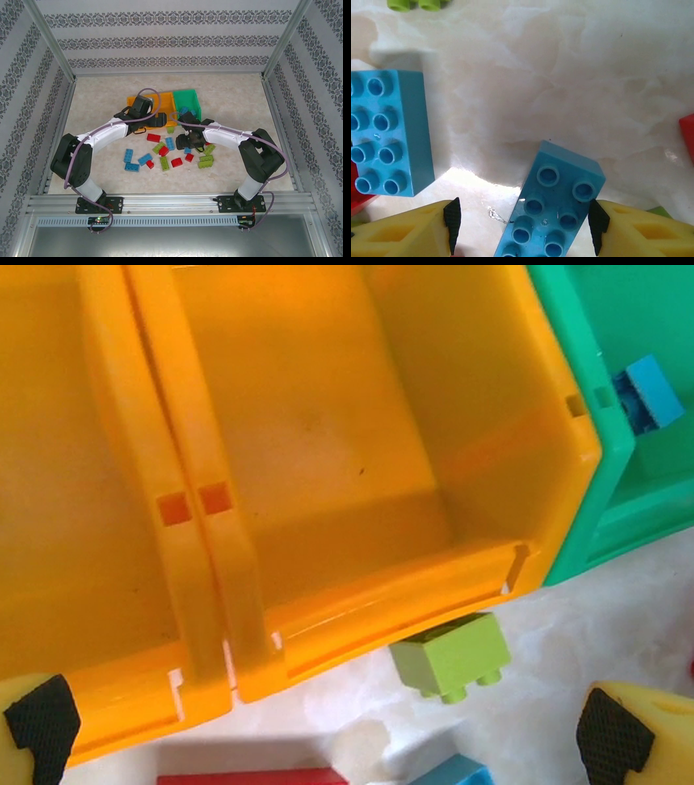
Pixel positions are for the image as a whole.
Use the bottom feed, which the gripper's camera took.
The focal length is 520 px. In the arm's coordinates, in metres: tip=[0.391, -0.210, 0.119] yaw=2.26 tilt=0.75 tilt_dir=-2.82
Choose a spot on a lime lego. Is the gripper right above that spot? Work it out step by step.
Lime lego: pixel (450, 654)
Where the gripper would land: (257, 680)
Offset right in the picture ≈ 0.071 m
Offset up in the picture ≈ 0.006 m
Picture right, in the arm's axes = (cos(yaw), sin(yaw)) = (cos(2.26), sin(2.26)) = (-0.636, 0.772)
Picture up, in the arm's axes = (-sin(yaw), cos(yaw)) = (-0.772, -0.636)
Move = offset right × picture right + offset up × picture up = 0.071 × (-0.636, 0.772) + 0.006 × (-0.772, -0.636) = (-0.050, 0.051) m
Target = tip + move = (0.391, -0.210) + (-0.050, 0.051) = (0.341, -0.159) m
Distance to move = √((-0.050)² + 0.051²) = 0.071 m
Lined up (within 0.02 m)? 0.071 ≥ 0.02, so no
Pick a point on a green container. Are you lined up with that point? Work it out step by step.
Green container: pixel (682, 297)
Where the gripper would land: (257, 680)
Offset right in the picture ≈ 0.183 m
Offset up in the picture ≈ 0.160 m
Picture right, in the arm's axes = (cos(yaw), sin(yaw)) = (cos(2.26), sin(2.26)) = (-0.636, 0.772)
Picture up, in the arm's axes = (-sin(yaw), cos(yaw)) = (-0.772, -0.636)
Move = offset right × picture right + offset up × picture up = 0.183 × (-0.636, 0.772) + 0.160 × (-0.772, -0.636) = (-0.240, 0.040) m
Target = tip + move = (0.391, -0.210) + (-0.240, 0.040) = (0.151, -0.170) m
Distance to move = √((-0.240)² + 0.040²) = 0.243 m
Lined up (within 0.02 m)? 0.243 ≥ 0.02, so no
